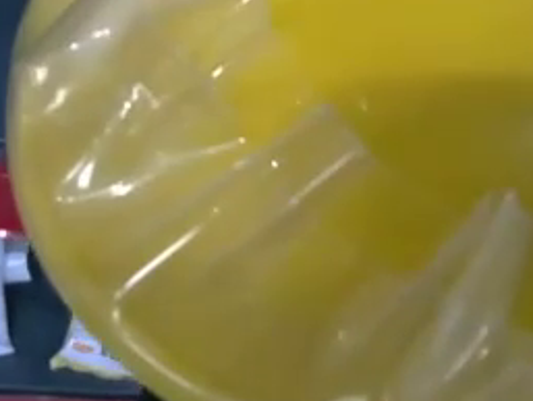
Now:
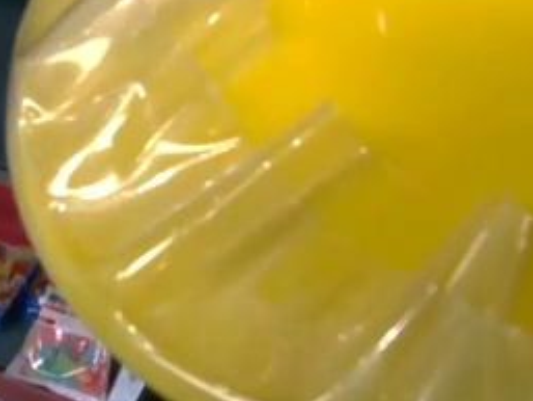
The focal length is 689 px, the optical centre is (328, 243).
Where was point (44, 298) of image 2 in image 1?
out of view
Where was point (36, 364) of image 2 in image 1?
out of view
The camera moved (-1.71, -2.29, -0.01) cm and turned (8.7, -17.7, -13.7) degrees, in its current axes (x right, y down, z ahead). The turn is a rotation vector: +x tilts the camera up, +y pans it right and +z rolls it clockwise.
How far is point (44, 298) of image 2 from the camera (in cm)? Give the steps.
Same point in image 1: out of view, so can't triangulate
Estimated depth ≈ 79.8 cm
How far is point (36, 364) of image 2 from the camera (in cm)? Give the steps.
Same point in image 1: out of view, so can't triangulate
Estimated depth ≈ 76.5 cm
